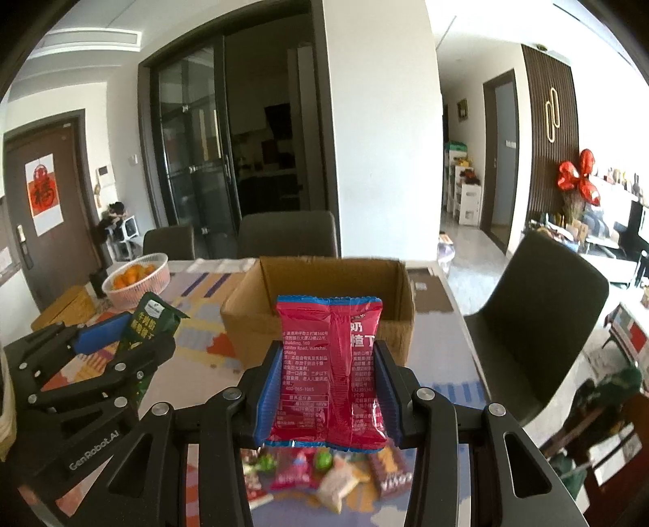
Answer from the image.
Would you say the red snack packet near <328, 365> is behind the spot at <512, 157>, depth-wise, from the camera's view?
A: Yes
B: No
B: No

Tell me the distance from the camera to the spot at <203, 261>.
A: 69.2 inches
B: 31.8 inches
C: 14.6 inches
B: 31.8 inches

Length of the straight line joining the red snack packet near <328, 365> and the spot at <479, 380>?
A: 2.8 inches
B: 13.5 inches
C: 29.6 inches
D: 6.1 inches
B: 13.5 inches

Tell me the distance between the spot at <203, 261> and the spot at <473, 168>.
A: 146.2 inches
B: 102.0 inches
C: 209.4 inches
A: 146.2 inches

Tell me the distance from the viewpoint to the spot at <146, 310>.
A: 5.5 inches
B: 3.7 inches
A: 5.5 inches

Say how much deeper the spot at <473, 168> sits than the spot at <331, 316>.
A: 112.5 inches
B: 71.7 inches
A: 112.5 inches

